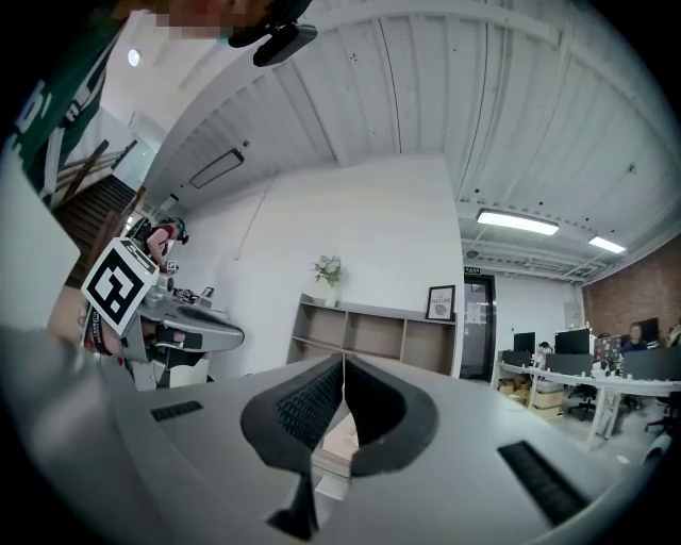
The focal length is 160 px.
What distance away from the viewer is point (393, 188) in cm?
124.7

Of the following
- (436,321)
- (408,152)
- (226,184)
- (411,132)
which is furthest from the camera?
(226,184)

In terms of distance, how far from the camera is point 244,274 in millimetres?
1421

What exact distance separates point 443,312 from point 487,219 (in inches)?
58.74

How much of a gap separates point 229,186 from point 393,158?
8.664 ft

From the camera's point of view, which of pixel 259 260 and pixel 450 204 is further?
pixel 259 260

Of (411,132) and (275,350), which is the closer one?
(275,350)

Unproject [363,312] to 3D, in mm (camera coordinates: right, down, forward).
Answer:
(108, 207, 850)

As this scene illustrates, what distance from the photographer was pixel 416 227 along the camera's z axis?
1.062 m

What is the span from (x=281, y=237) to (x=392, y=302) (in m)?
1.116

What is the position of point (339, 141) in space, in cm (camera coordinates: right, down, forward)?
(-3.2, -124.9, 125.6)

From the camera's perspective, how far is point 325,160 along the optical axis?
1705mm

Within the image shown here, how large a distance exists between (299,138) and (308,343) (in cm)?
204.3

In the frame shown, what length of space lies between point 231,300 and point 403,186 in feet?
6.183

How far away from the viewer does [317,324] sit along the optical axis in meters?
1.029

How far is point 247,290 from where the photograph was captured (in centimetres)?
133.5

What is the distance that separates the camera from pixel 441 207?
106.0 centimetres

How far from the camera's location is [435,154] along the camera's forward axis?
1.283 meters

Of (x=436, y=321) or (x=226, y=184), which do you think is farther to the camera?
(x=226, y=184)

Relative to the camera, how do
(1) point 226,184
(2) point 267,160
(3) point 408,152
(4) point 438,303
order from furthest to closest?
(1) point 226,184, (2) point 267,160, (3) point 408,152, (4) point 438,303

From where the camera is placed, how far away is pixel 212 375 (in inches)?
44.05

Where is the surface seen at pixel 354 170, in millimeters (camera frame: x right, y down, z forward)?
(117, -1052, 1471)

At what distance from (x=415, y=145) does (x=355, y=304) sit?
5.543ft
